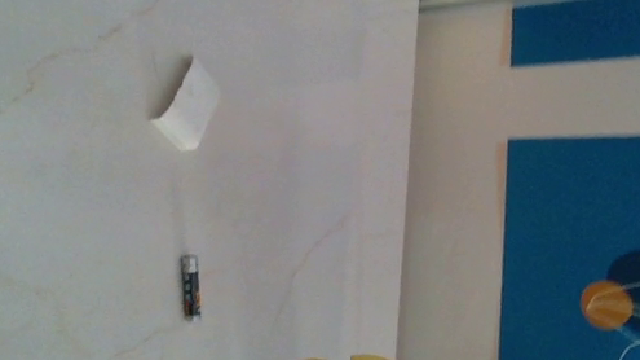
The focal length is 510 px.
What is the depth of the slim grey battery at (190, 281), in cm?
34.0
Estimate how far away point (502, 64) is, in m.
0.78
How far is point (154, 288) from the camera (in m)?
0.31
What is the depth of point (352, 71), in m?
0.56
